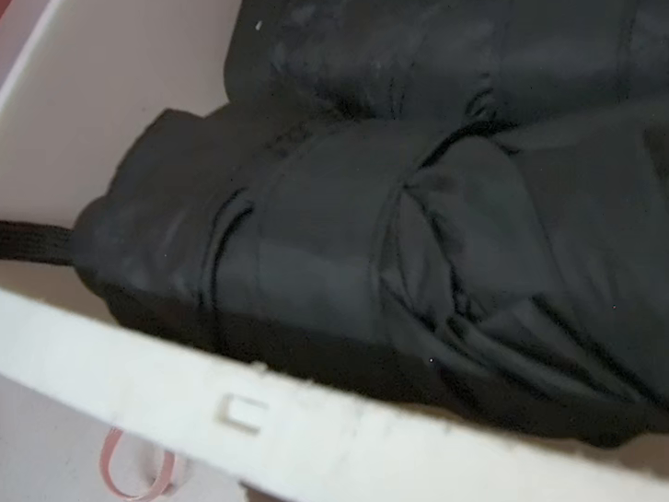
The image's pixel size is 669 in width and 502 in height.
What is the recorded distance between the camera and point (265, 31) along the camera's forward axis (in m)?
0.182

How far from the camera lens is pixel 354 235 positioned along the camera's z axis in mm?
110

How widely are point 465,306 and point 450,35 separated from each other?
2.29 inches

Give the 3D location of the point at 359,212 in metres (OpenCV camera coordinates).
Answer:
(0.005, -0.006, 0.111)

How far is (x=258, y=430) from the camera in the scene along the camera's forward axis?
0.296 feet

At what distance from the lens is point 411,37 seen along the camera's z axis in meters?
0.135

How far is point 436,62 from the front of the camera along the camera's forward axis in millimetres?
128

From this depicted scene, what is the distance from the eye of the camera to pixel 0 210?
0.170 meters

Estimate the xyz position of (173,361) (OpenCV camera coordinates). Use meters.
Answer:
(-0.024, 0.017, 0.105)

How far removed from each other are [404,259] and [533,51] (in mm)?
45

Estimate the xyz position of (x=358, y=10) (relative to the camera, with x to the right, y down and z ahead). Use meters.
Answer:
(0.007, -0.052, 0.153)

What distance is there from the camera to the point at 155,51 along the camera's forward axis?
189mm

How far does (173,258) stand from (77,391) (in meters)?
0.027

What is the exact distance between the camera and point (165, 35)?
191 mm

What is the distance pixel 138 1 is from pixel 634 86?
138 millimetres

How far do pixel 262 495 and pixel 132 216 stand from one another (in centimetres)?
7.0

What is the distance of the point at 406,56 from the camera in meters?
0.134
